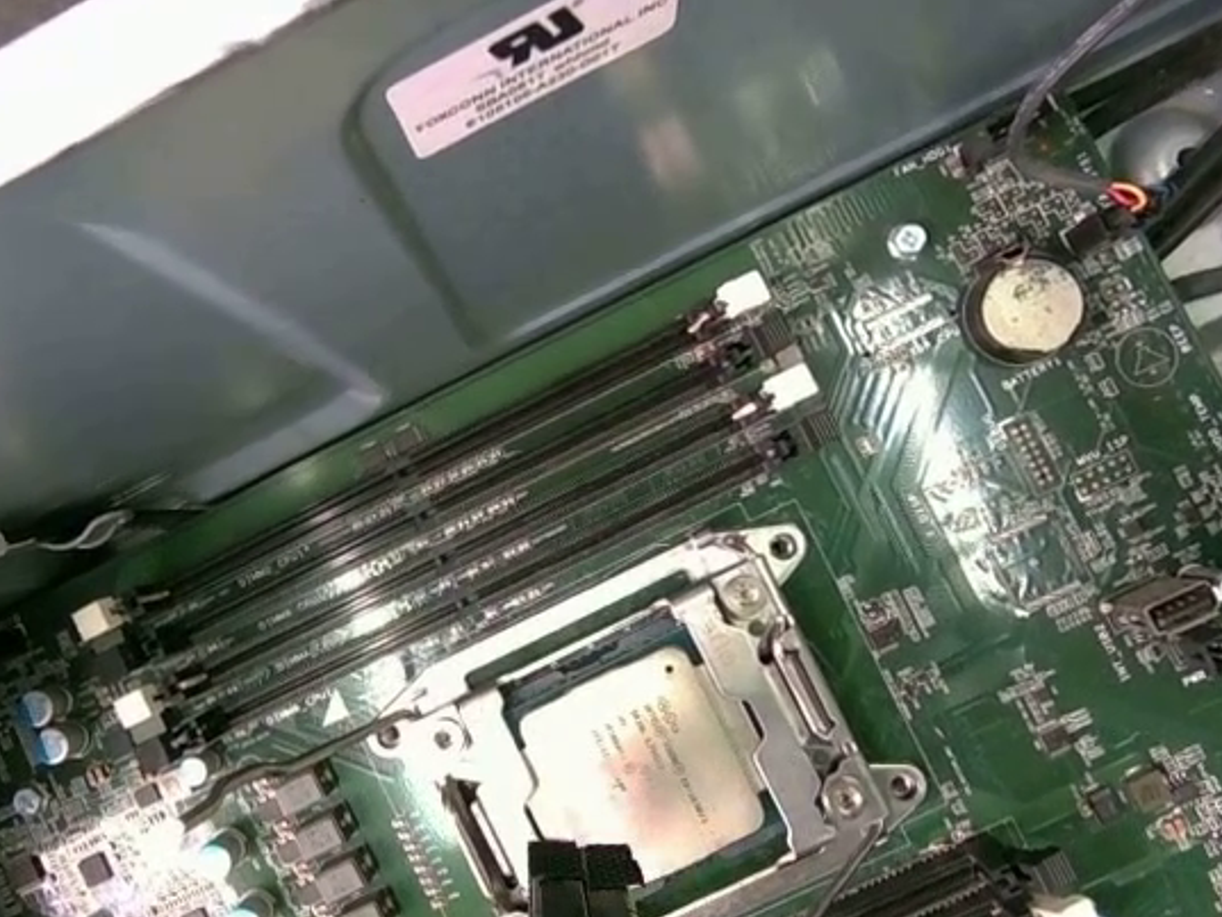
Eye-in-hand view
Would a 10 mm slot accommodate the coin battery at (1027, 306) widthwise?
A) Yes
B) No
B
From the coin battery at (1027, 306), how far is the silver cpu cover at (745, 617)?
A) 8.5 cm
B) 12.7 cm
A
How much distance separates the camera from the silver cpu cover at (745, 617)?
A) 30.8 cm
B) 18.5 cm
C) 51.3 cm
B
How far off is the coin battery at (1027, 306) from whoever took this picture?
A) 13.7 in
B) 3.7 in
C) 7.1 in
C
